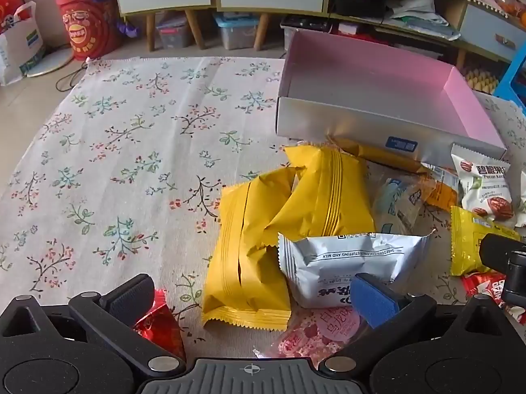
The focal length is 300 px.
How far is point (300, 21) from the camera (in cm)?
95.1
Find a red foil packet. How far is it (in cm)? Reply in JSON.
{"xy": [159, 326], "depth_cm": 15.8}
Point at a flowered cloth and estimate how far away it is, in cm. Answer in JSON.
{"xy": [112, 195], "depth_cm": 25.9}
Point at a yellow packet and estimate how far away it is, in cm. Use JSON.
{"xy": [244, 290], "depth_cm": 16.6}
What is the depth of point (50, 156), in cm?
29.2
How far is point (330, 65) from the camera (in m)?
0.388
